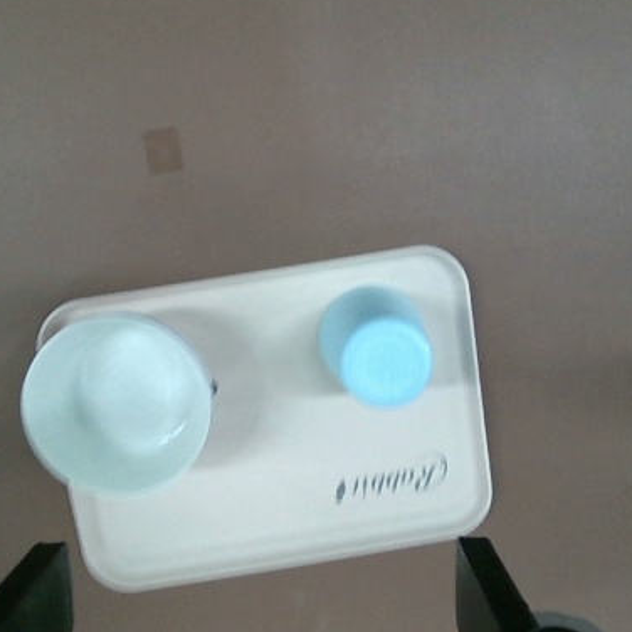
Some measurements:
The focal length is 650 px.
Along the approach axis only, how far from the fingertips to the light blue cup seen at 372,331 (mm)?
=> 217 mm
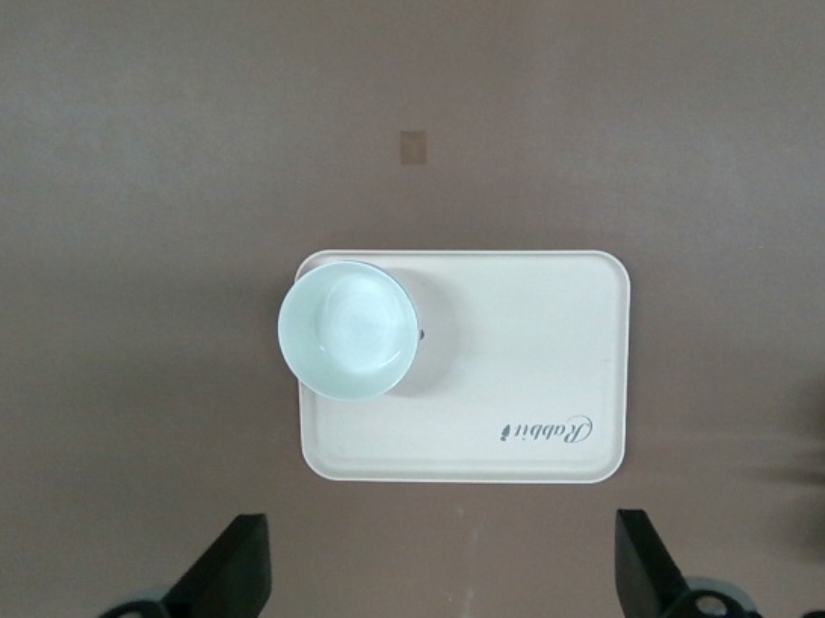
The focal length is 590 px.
Along the approach axis only, how far from the fingertips to the light blue cup seen at 348,316 (mm)?
=> 369 mm
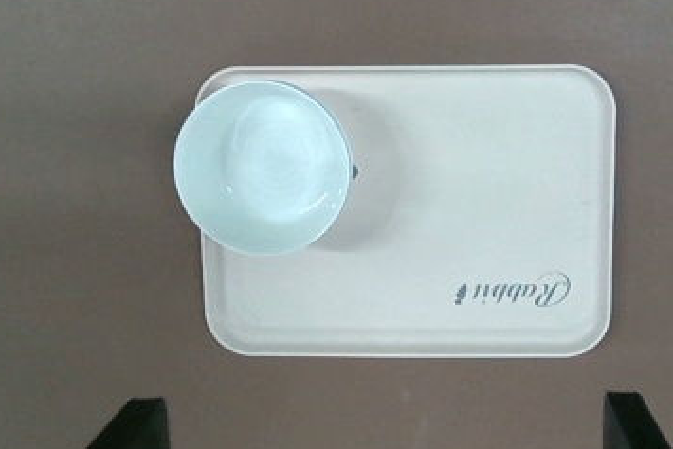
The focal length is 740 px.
Along the approach axis only, how far from the fingertips to the light blue cup seen at 264,165 (mm)?
=> 370 mm
